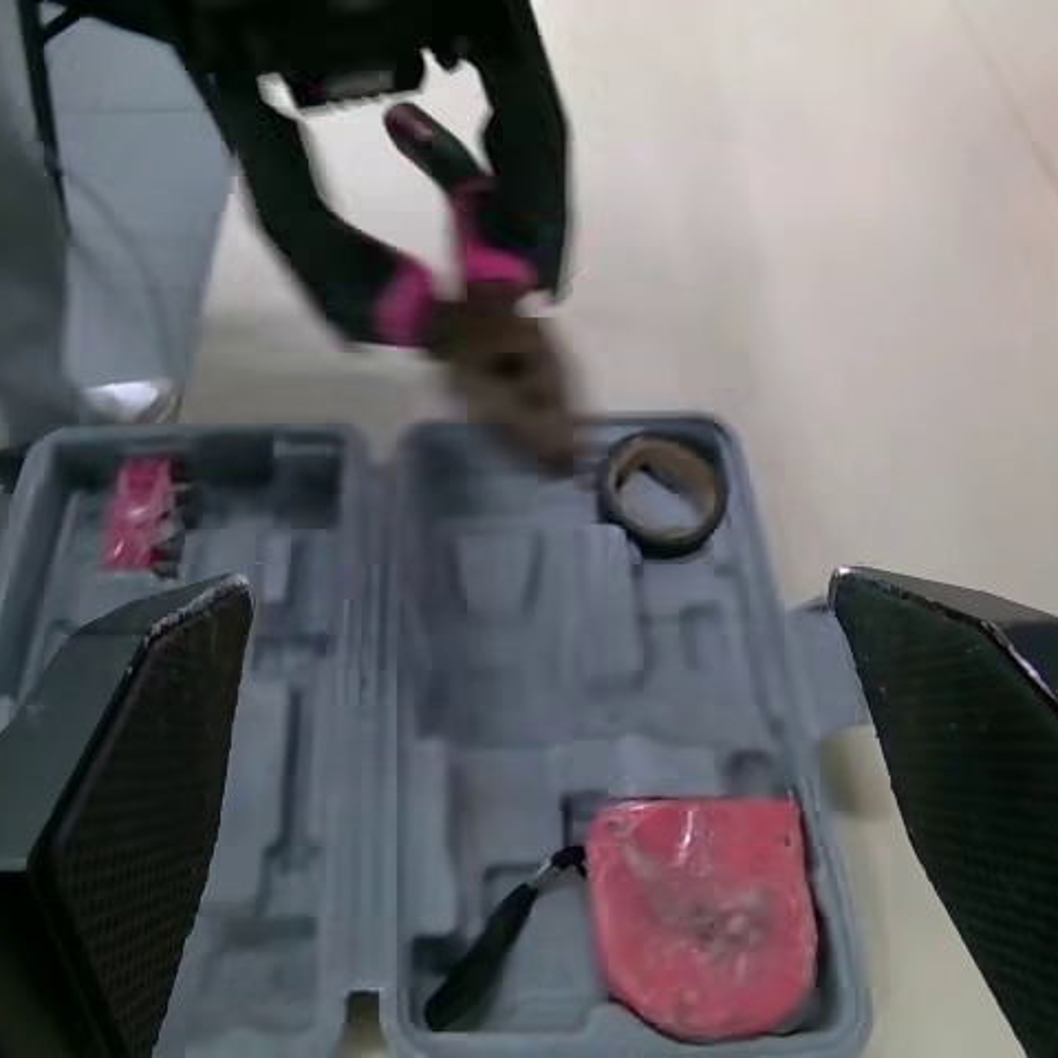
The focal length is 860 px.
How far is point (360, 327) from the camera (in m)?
0.194
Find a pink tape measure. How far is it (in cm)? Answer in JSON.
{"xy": [699, 913], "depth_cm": 21.8}
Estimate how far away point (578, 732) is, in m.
0.258
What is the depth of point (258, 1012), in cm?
21.2
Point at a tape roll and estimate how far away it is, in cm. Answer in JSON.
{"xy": [666, 492], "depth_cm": 29.9}
